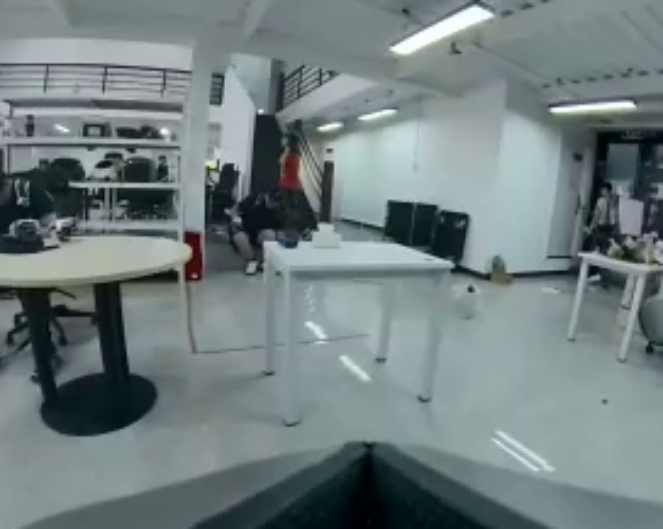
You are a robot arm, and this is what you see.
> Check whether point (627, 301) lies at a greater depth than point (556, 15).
yes
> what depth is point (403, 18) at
approximately 2.88 meters
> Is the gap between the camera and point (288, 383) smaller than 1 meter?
no
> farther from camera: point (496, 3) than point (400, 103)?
no
